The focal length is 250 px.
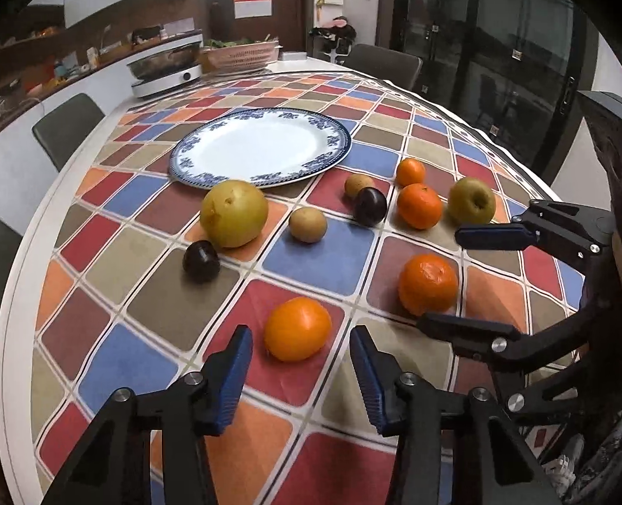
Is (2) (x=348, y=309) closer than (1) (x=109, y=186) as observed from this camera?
Yes

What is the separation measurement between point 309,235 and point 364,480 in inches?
6.18

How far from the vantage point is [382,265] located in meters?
0.18

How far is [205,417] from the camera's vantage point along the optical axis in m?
0.06

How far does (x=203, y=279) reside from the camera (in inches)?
6.12

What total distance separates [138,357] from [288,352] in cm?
10.0

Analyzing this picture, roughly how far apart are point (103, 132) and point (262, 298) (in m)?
0.63

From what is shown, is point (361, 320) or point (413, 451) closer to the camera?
point (413, 451)

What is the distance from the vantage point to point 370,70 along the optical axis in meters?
0.71

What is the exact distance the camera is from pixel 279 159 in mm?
255

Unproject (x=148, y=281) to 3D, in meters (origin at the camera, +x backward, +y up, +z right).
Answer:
(-0.159, -0.020, -0.120)

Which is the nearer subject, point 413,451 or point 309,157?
point 413,451

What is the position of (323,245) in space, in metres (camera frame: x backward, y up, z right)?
(-0.186, 0.005, 0.009)

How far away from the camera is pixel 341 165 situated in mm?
259

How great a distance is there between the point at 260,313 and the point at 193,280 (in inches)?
2.19

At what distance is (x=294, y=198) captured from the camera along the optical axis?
219mm

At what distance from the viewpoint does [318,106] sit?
1.287 ft

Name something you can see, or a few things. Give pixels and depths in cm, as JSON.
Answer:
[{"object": "checked tablecloth", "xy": [316, 259], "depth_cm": 17.7}, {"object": "blue-rimmed plate", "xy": [205, 175], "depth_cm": 22.7}]
